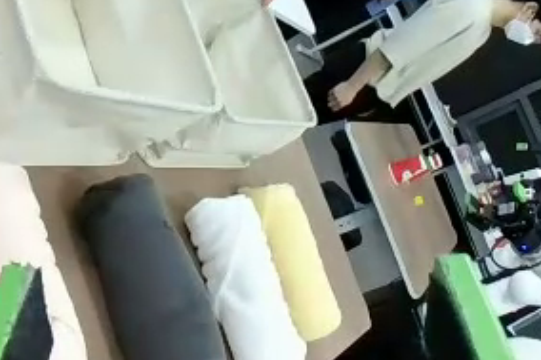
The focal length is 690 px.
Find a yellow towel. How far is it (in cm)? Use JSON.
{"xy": [288, 227], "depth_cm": 90.5}
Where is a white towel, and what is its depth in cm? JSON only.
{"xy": [223, 225], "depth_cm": 73.6}
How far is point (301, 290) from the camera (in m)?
0.876
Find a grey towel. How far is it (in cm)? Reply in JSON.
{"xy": [164, 326], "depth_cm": 55.6}
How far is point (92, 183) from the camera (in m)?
0.660
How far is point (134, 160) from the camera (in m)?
0.749
